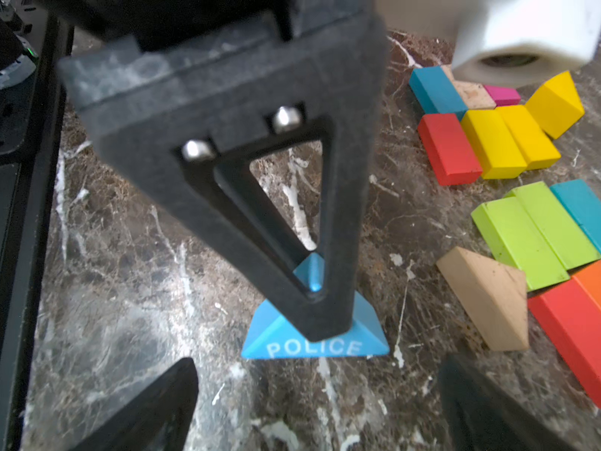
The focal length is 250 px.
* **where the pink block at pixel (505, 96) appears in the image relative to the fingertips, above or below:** above
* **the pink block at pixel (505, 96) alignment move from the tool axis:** 17.3 centimeters right, 8.2 centimeters up
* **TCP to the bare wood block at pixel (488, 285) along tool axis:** 4.9 centimeters
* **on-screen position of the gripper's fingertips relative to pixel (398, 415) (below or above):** above
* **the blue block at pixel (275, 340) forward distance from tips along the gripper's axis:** 0.6 centimeters
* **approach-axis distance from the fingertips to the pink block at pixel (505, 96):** 20.3 centimeters
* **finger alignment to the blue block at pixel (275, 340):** 1.8 centimeters left, 0.6 centimeters up
